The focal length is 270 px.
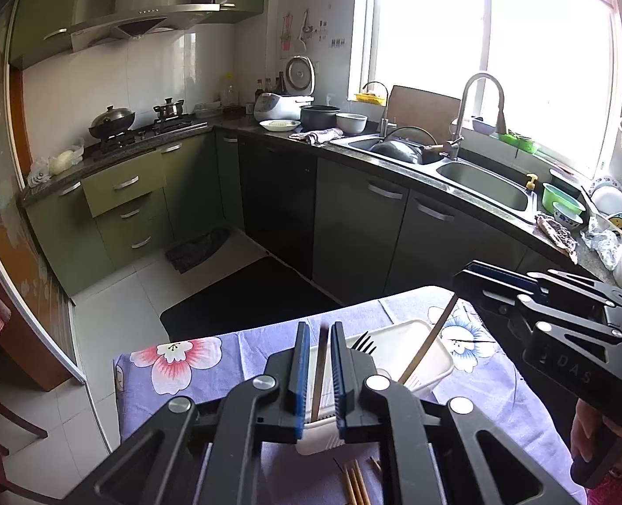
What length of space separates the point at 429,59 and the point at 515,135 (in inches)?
23.88

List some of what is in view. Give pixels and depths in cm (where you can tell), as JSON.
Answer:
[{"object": "white plastic container", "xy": [435, 355], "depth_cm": 20.1}, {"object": "dark fork", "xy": [365, 342], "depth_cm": 21.4}, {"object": "table", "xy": [180, 364], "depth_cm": 34.3}, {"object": "brown chopstick", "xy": [320, 373]}]

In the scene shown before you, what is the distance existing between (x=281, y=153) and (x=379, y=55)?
891 mm

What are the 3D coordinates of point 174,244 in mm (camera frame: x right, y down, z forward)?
(-942, -64, 1703)

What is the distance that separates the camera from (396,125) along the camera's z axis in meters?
1.18

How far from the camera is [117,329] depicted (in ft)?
3.80

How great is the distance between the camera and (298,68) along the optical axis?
4.341ft

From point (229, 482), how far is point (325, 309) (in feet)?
4.37

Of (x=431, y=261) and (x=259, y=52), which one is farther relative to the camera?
(x=259, y=52)

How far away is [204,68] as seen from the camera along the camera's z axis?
1657 millimetres

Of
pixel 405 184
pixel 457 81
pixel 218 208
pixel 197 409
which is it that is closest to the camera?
pixel 197 409

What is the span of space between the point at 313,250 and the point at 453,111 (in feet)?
3.14

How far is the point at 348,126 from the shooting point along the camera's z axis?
3.776ft

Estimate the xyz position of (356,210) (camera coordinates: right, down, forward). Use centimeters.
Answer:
(16.7, -15.8, 98.4)

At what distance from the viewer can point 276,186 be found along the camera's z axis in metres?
1.29

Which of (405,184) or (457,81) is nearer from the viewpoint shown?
(405,184)

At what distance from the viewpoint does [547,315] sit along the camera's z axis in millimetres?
92

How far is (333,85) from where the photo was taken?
140.6 centimetres
